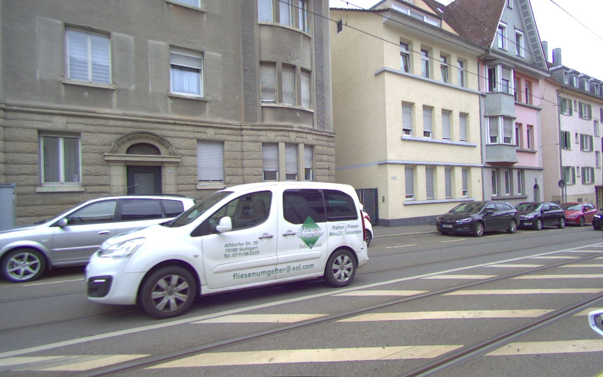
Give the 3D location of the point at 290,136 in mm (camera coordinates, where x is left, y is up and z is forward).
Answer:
(550, 2204, 12983)

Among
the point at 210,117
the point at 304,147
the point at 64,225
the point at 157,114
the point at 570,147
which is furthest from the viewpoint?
the point at 570,147

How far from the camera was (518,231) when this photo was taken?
47.3ft

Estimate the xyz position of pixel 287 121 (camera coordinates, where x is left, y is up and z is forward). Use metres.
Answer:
(0.69, 2.81, 13.01)

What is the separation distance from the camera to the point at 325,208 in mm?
5044

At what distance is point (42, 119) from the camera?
9218 mm

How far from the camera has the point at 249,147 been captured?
12389 mm

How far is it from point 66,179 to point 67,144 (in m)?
1.22

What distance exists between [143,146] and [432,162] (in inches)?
576

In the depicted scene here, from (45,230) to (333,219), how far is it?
18.0ft

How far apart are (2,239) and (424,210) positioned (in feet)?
55.5

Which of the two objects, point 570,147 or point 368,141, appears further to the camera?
point 570,147

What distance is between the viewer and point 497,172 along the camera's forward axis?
21.5m

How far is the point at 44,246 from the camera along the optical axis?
5872 millimetres

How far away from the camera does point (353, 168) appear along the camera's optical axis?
1803 cm

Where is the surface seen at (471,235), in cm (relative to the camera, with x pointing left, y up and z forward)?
(-697, -178, 1286)

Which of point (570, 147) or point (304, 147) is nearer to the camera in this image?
point (304, 147)

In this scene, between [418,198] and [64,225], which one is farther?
[418,198]

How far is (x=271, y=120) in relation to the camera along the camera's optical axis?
1275cm

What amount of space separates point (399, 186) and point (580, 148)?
25021 millimetres

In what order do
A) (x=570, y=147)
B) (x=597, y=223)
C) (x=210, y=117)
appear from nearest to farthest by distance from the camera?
(x=210, y=117) → (x=597, y=223) → (x=570, y=147)

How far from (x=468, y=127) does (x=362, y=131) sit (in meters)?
7.71

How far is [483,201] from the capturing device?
67.9 feet
